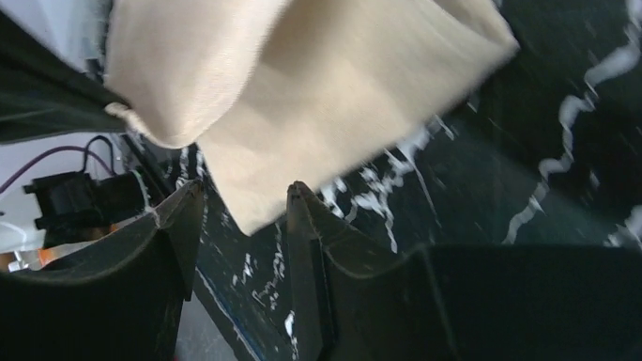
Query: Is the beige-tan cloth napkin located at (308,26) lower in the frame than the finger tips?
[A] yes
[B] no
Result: B
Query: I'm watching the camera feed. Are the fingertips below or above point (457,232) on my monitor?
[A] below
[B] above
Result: B
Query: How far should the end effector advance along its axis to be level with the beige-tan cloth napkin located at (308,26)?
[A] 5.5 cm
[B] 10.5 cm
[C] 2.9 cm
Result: B
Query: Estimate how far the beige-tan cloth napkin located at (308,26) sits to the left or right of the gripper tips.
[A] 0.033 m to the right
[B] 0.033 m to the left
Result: A
